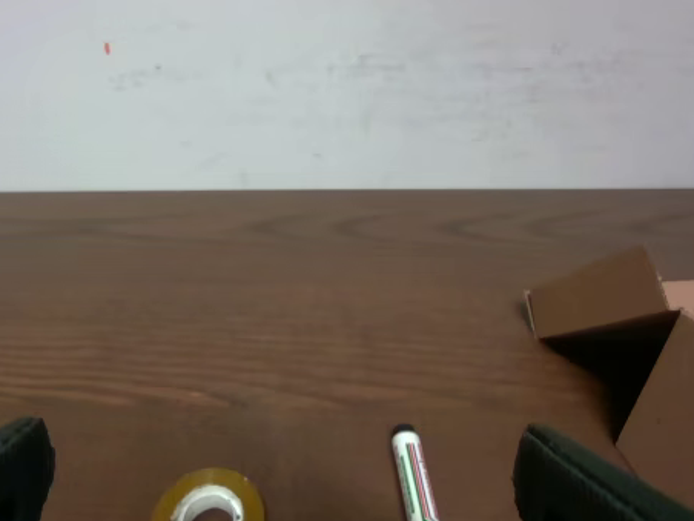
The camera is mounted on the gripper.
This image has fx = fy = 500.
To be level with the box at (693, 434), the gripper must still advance 9.8 cm.
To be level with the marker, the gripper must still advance 13.5 cm.
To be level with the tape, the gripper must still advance 10.7 cm.
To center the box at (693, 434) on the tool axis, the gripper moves 18.8 cm to the right and 9.3 cm down.
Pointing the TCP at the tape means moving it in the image down.
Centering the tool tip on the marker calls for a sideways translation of 7.0 cm to the right.
